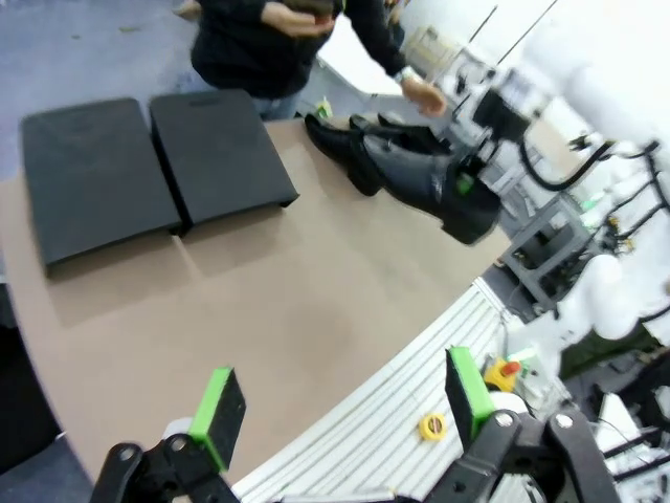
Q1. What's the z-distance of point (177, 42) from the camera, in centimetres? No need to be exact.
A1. About 245 cm.

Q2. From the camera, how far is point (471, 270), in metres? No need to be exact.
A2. About 0.92 m.

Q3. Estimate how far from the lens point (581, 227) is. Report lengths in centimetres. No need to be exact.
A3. About 208 cm.

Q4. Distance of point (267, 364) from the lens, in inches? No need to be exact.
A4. About 21 in.

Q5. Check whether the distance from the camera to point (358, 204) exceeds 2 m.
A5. No.

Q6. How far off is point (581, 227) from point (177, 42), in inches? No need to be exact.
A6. About 126 in.

